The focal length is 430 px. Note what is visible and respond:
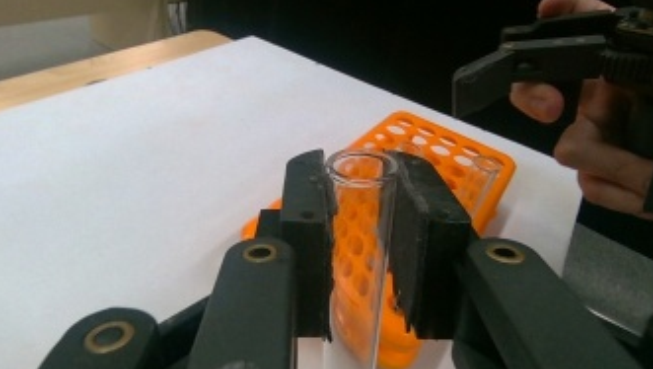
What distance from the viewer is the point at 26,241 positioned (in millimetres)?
286

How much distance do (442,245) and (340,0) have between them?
130.0cm

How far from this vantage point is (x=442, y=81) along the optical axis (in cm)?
116.4

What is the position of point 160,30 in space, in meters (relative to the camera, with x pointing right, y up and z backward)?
(-0.724, 0.671, -1.830)

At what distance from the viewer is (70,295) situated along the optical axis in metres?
0.261

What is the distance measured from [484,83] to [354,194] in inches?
6.57

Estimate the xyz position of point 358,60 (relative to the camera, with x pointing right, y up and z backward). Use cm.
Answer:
(9.4, 37.7, -130.0)

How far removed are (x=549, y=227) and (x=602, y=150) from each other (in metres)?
0.178

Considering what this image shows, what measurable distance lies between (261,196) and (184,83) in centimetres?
22.2

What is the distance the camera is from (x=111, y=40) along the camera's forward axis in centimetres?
203.0

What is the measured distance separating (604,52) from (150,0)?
1.901m

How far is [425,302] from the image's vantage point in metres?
0.085

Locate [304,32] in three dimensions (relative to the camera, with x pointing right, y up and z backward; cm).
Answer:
(-7.2, 49.4, -138.5)

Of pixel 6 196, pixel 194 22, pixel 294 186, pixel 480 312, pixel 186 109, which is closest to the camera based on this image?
pixel 480 312

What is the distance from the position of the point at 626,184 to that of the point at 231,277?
0.243 metres

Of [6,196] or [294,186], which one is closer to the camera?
[294,186]

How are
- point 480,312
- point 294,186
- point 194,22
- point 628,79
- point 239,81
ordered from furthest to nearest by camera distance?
point 194,22 → point 239,81 → point 628,79 → point 294,186 → point 480,312

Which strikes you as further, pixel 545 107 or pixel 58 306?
pixel 58 306

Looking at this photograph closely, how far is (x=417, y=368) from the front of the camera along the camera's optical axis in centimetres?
26.6

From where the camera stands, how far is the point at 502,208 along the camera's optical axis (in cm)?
41.0

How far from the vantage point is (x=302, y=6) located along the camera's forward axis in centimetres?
134.9

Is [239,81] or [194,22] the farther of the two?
[194,22]

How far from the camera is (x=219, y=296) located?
0.208 feet
